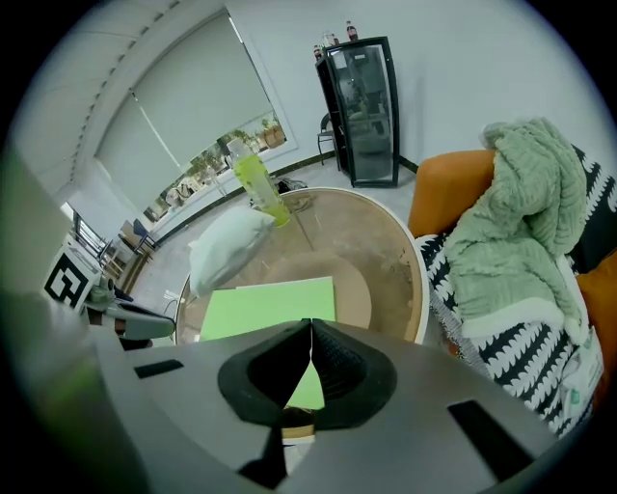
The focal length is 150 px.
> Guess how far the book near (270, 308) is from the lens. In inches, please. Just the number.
7.9
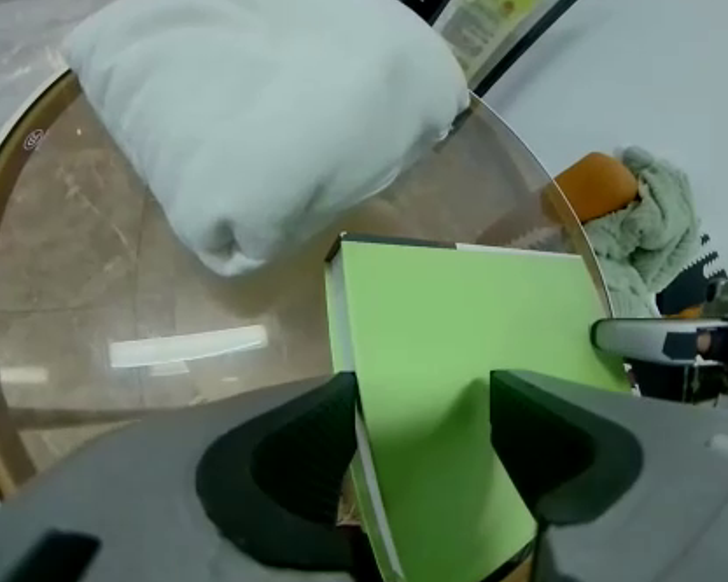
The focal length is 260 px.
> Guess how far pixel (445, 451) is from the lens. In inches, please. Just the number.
3.8
